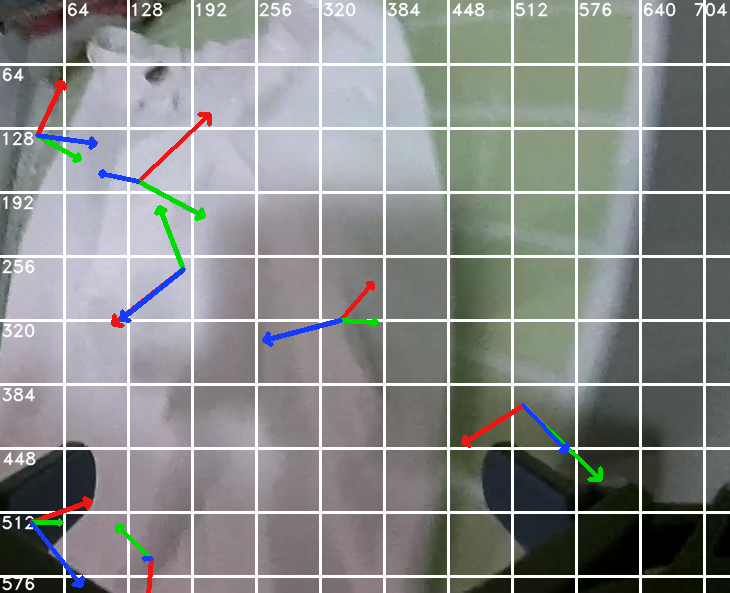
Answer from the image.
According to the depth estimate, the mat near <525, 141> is 7.8 in from the camera.
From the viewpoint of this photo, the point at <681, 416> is 5.9 in away.
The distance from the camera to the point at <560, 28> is 7.5 in.
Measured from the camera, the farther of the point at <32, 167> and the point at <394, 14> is the point at <32, 167>.
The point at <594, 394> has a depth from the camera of 6.6 in.
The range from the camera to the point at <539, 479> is 4.1 in.
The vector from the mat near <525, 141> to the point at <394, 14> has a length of 3.9 in.
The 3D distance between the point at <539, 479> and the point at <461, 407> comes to 3.7 in.
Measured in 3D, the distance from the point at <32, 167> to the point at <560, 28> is 24.8 in.
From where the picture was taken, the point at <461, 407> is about 7.8 in away.
